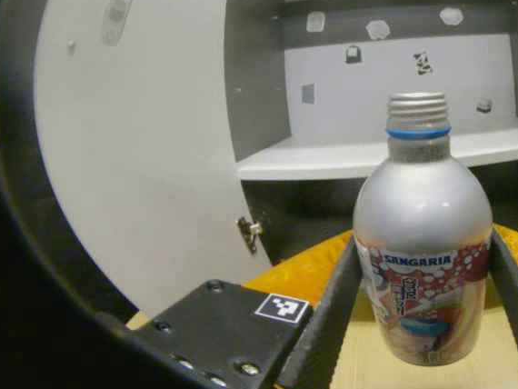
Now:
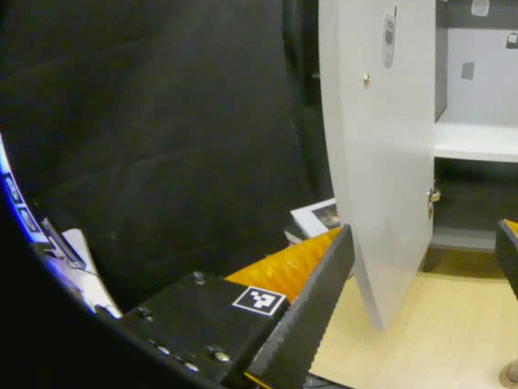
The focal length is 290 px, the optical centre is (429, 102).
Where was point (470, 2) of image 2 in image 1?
[305, 18]
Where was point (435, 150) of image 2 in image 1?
[243, 171]
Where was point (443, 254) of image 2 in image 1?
hidden
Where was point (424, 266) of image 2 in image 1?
hidden
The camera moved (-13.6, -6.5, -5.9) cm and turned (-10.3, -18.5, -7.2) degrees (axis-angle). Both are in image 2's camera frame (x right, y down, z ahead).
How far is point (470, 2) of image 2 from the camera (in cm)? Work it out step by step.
In image 1: (305, 18)
Lens distortion: too large to triangulate
Estimated depth ~ 60.1 cm
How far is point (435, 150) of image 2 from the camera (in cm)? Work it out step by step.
In image 1: (243, 171)
Lens distortion: too large to triangulate
Estimated depth ~ 40.6 cm
